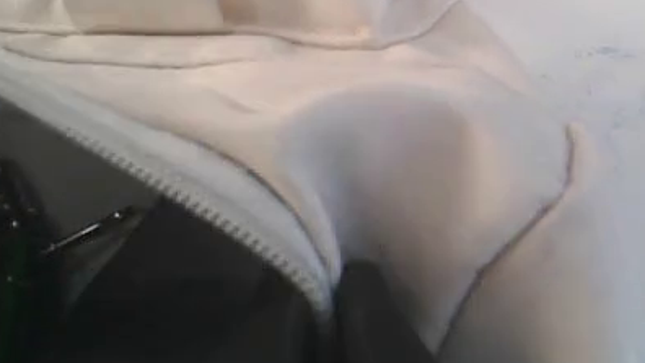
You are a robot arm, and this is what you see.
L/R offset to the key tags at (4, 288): left: 4 inches
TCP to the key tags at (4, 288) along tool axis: 4 inches
